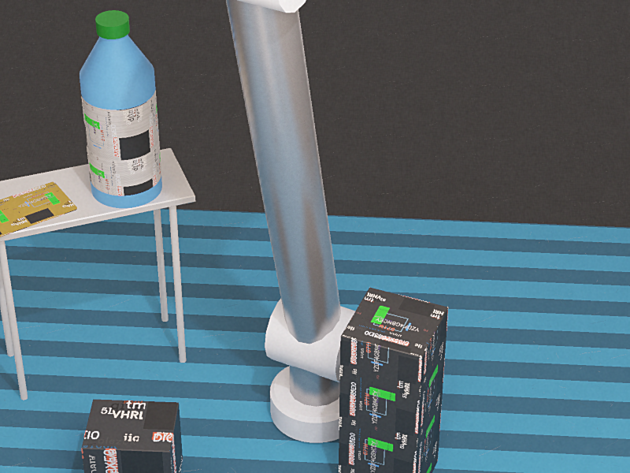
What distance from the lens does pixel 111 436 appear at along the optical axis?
4.784ft

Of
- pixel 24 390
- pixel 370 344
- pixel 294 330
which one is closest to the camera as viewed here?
pixel 370 344

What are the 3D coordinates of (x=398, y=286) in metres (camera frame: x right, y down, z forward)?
(0.093, 0.056, 1.755)

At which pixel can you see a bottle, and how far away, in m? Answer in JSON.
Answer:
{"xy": [120, 117], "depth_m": 1.446}

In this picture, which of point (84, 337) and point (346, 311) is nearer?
point (346, 311)

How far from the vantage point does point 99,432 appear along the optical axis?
1.462m

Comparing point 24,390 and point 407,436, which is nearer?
point 407,436

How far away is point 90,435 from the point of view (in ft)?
4.787

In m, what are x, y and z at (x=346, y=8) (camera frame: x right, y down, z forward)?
(0.080, -0.587, 4.054)

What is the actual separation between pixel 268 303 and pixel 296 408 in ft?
0.683

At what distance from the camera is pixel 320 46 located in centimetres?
390.0

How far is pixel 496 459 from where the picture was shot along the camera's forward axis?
1.542 m

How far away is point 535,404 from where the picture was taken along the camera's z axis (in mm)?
1604

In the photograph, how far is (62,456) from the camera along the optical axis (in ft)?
5.071

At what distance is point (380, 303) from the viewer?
1.424 meters

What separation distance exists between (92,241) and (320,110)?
189.2 centimetres

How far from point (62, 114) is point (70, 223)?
7.235ft

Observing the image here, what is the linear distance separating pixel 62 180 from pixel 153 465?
298mm
